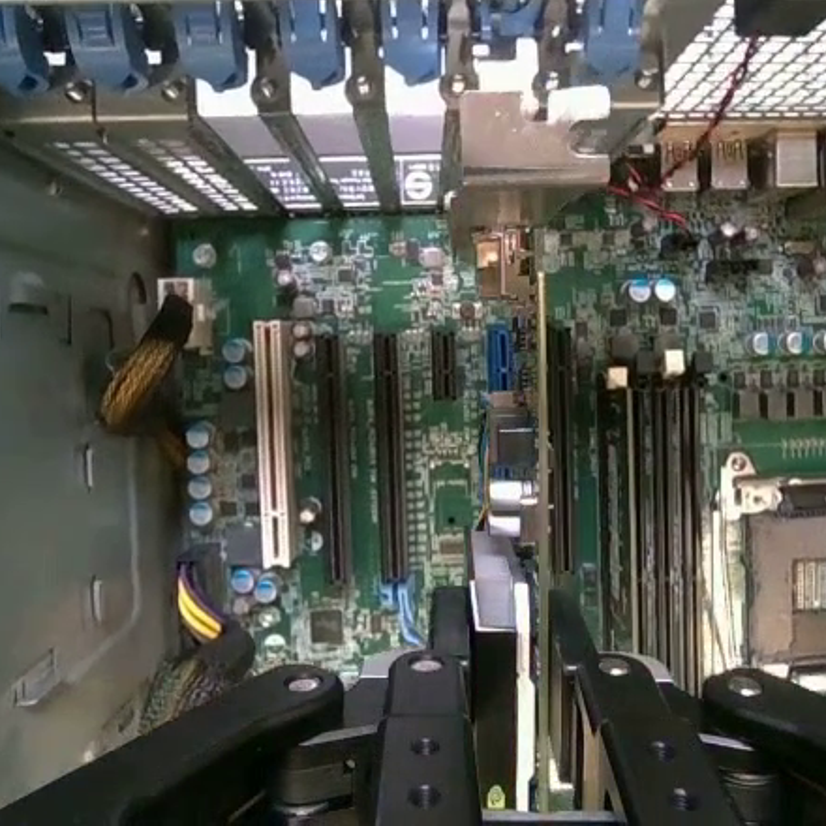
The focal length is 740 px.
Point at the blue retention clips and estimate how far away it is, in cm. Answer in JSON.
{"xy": [306, 36], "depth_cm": 14.4}
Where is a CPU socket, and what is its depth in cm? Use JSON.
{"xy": [811, 573], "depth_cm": 27.6}
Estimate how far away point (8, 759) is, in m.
0.166
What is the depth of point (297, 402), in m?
0.269
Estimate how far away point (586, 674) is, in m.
0.104
